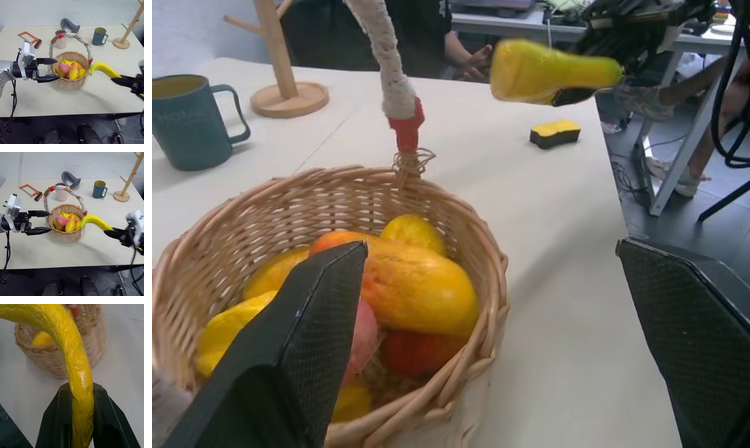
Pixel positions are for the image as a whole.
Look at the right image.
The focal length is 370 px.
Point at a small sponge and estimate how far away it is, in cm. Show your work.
Pixel: (554, 133)
Endpoints: (529, 139), (579, 127)
Size in pixels = sqrt((579 - 529)^2 + (139 - 127)^2) = 51 px
Real size: about 7.6 cm
Distance = focal length * real size / size in pixels = 370 * 7.6 / 51 = 55.1 cm
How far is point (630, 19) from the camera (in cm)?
24.9
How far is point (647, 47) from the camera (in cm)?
26.0
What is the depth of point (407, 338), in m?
0.224
